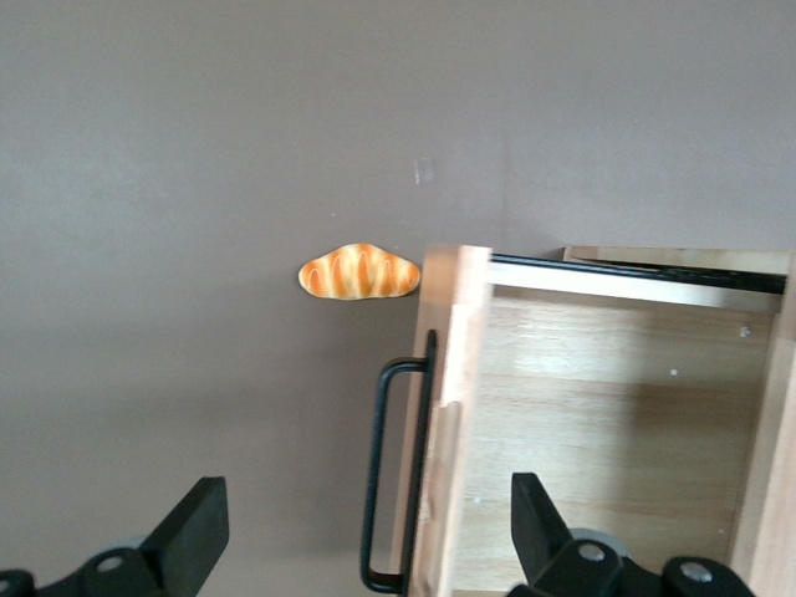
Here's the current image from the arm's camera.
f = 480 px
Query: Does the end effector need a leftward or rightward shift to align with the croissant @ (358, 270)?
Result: left
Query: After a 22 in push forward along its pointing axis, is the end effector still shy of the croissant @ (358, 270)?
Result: no
